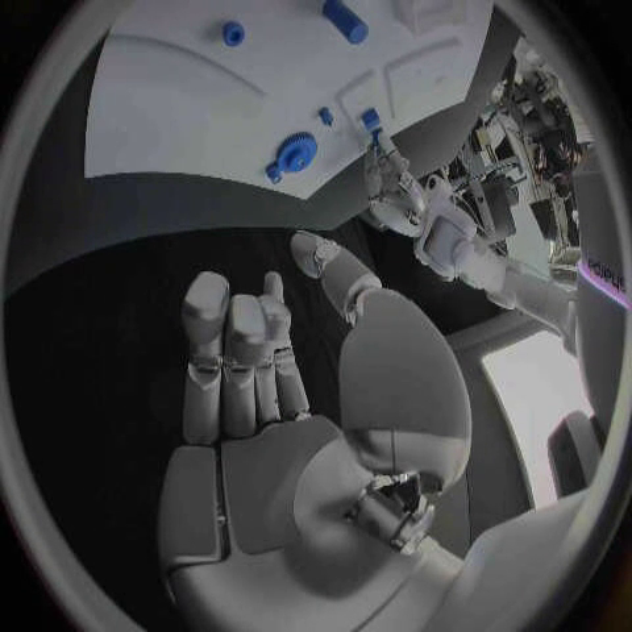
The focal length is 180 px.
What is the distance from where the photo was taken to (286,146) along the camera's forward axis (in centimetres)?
19.5

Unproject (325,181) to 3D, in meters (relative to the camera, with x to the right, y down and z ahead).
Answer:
(0.034, -0.240, 0.354)

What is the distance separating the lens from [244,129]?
0.487 feet

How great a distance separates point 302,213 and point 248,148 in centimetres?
32.2

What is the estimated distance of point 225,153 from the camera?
16.5cm

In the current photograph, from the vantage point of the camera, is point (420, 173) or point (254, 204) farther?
point (420, 173)

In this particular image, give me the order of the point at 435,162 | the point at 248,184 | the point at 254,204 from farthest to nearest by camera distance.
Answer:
the point at 435,162
the point at 254,204
the point at 248,184

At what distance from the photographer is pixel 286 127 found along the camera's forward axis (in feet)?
0.564

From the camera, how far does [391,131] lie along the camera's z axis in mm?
241

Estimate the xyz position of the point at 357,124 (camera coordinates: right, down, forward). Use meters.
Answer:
(0.072, -0.235, 0.208)

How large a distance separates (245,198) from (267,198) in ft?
0.175

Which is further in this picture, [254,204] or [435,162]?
[435,162]

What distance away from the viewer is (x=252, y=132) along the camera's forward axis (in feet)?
0.515

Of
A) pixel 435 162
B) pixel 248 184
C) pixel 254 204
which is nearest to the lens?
pixel 248 184

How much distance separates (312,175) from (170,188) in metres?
0.253

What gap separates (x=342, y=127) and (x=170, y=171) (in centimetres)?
23.7

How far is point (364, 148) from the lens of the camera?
0.280 metres

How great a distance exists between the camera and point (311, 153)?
219mm

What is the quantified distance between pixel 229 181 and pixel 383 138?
0.238 meters

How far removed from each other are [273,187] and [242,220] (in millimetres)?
96

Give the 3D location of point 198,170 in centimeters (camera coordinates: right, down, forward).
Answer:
(-13.8, -14.2, 16.4)

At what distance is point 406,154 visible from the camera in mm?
354

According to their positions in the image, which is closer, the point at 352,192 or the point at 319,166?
the point at 319,166
